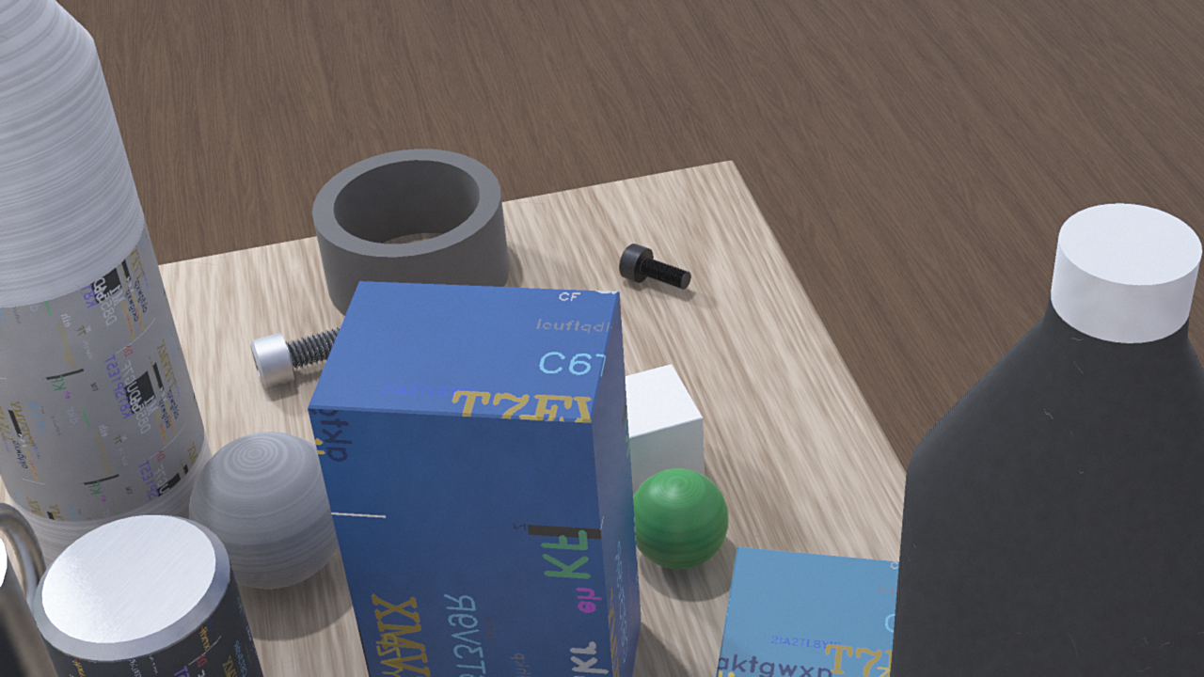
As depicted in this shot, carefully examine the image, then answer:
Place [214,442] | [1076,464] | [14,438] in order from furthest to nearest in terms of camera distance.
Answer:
[214,442], [14,438], [1076,464]

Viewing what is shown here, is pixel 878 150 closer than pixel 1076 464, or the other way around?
pixel 1076 464

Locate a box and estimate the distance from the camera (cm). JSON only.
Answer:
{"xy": [483, 480], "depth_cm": 55.5}

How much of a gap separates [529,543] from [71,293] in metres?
0.208

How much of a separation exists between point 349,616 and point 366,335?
18.1 centimetres

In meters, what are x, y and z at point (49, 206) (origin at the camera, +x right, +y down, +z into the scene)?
(-0.203, -0.049, 0.610)

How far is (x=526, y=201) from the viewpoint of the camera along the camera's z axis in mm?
936

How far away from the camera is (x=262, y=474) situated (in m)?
0.681

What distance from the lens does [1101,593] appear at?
376 millimetres

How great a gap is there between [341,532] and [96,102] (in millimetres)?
186

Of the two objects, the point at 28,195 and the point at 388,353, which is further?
the point at 28,195

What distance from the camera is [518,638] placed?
23.82 inches

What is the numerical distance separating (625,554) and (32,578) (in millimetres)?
240

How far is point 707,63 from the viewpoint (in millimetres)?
2387

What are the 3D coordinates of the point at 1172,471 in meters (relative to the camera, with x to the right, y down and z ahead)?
(0.128, 0.030, 0.372)

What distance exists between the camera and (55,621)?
54.9 centimetres

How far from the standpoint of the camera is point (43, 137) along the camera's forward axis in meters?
0.596

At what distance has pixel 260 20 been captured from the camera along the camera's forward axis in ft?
8.424
